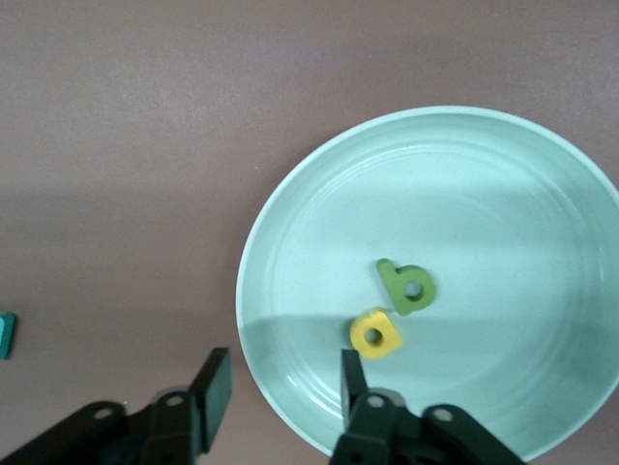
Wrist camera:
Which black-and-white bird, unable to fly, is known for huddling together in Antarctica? The emperor penguin
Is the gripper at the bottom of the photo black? Yes, it's black.
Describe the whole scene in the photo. A pale green-blue round plate sits on a plain brownish-grey surface, holding a green letter-shaped piece and a yellow one. Two black gripper fingers reach in from the bottom, and part of a teal object shows at the left edge.
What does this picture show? It shows a robot gripper near a round plate with two small letter-shaped pieces on it.
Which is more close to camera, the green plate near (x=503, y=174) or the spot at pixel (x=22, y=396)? The green plate near (x=503, y=174)
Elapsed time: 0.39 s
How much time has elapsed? The elapsed time is 0.39 s.
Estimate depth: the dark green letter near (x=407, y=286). 0.203 metres
